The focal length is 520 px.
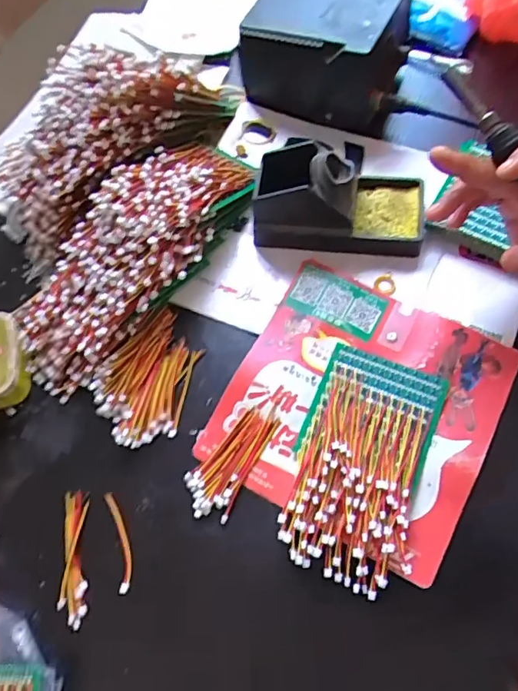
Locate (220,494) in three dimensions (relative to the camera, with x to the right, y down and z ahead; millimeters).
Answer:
(-29, 113, 395)

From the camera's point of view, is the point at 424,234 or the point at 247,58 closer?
the point at 424,234

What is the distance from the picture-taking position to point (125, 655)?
0.459m

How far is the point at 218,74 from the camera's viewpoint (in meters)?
0.587

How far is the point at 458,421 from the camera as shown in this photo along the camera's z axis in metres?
0.398

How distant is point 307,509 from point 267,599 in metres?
0.191

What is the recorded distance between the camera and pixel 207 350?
45.5cm

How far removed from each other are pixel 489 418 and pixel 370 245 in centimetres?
17.5

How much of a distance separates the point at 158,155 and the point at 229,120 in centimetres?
12.1

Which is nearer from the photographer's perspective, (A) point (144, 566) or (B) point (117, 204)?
(B) point (117, 204)

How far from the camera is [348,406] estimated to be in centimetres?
41.0

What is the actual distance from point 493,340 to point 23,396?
0.400 meters

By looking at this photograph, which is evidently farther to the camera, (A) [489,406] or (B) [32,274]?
(B) [32,274]

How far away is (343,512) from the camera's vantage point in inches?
14.76

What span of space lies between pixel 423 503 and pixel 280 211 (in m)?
0.268

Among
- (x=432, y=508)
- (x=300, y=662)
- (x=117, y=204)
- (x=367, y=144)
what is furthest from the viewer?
(x=367, y=144)

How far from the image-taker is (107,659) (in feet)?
1.484

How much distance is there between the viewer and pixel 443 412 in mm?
401

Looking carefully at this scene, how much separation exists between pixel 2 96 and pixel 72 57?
0.377 m

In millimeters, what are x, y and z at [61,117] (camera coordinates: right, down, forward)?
(-175, -202, 459)

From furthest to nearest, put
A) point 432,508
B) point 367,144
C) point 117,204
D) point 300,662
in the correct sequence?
point 367,144
point 300,662
point 117,204
point 432,508

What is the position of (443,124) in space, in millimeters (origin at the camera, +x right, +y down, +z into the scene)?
(185, -221, 519)

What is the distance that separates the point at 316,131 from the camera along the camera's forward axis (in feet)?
1.761
